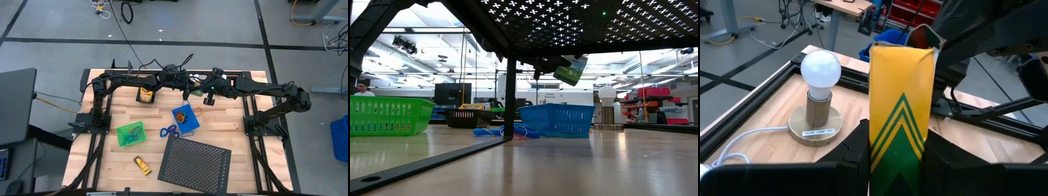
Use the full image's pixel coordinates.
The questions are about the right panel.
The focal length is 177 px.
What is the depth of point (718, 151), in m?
0.25
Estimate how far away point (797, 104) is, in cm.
36.6
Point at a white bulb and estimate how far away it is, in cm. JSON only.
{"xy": [820, 98], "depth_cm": 28.0}
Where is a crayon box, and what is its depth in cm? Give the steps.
Position in the image: (901, 93)
Endpoints: (869, 120), (928, 123)
Apparent size = √((928 − 869)² + (123 − 120)²) = 59 px
Real size ≈ 2.6 cm
Depth = focal length × real size ÷ apparent size = 177 × 2.6 ÷ 59 = 7.8 cm
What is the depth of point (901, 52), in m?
0.07
